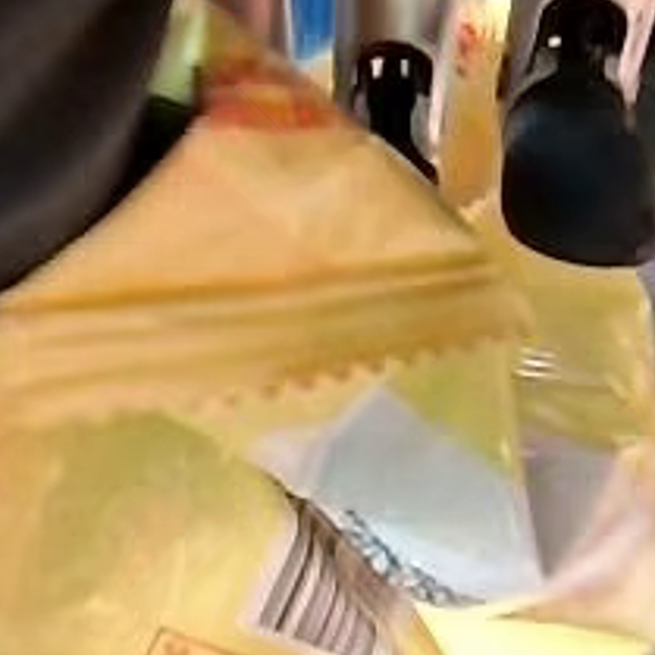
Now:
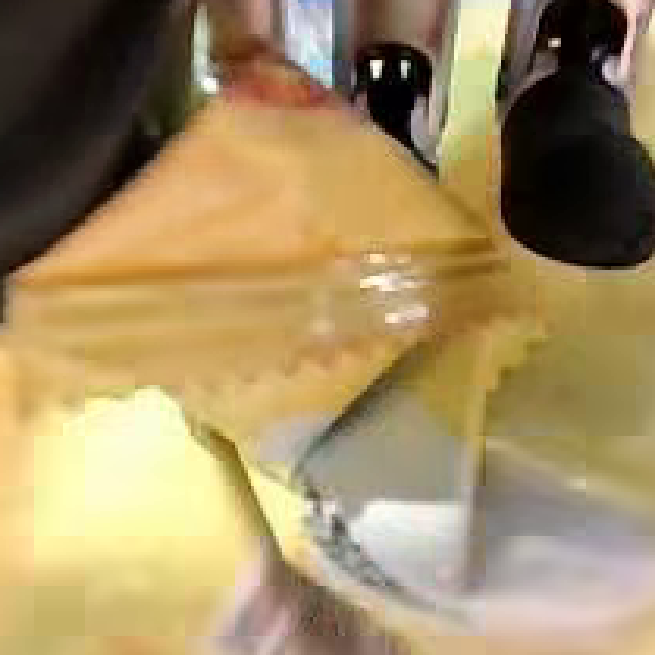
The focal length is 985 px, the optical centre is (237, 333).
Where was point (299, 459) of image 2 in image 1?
moved
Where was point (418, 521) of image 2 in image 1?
moved
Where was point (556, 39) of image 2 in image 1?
on the gripper
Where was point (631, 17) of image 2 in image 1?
on the gripper
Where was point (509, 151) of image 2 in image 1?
on the gripper
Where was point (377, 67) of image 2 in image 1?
on the gripper
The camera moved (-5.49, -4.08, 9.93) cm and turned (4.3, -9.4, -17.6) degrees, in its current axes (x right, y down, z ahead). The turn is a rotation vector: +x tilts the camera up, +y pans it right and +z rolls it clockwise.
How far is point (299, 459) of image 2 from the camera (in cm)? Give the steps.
Same point in image 1: it moved, so can't triangulate
Estimated depth ≈ 9.9 cm
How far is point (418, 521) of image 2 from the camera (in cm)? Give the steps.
Same point in image 1: it moved, so can't triangulate
Estimated depth ≈ 10.0 cm
